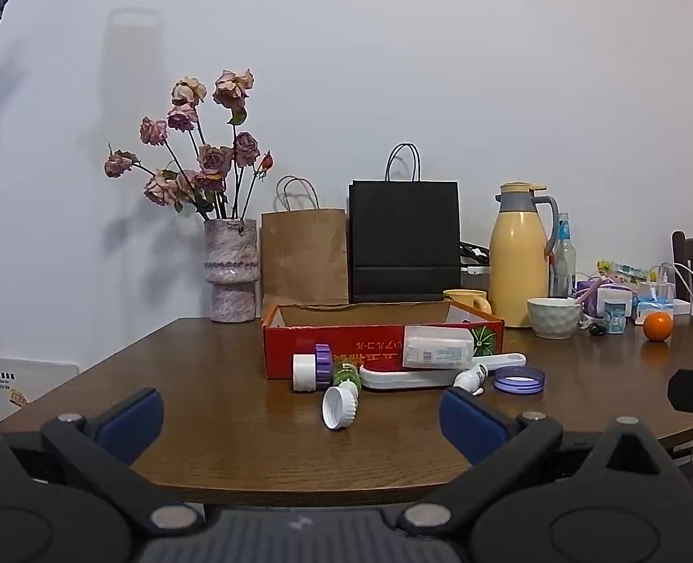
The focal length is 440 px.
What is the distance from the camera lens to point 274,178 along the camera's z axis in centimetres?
106.7

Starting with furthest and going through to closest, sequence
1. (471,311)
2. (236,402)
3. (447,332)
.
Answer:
(471,311) → (447,332) → (236,402)

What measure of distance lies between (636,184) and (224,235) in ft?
4.028

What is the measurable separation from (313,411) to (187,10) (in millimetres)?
1156

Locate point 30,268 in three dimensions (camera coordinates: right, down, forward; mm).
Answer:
(-932, -40, 1041)

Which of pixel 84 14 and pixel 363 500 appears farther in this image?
pixel 84 14

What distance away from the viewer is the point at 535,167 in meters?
1.104

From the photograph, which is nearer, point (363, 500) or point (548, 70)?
point (363, 500)

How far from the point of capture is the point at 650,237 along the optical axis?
1136mm

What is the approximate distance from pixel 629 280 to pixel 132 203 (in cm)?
140.5

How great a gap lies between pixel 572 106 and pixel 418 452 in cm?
117.6

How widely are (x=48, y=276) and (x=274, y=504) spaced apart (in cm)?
112.6

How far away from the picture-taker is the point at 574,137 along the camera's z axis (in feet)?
3.620

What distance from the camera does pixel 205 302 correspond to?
42.69 inches

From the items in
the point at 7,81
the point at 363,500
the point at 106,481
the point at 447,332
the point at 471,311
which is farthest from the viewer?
the point at 7,81

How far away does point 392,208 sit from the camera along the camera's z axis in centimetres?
98.7

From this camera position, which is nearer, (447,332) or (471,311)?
(447,332)

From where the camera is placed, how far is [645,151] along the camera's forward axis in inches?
43.96

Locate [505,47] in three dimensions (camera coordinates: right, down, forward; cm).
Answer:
(47.8, -67.4, 107.4)

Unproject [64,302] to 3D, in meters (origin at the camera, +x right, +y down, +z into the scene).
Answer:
(-0.804, 0.062, 1.058)

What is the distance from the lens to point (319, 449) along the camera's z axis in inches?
14.16

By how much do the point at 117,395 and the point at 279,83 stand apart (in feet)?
2.929

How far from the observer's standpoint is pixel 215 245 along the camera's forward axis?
37.61 inches
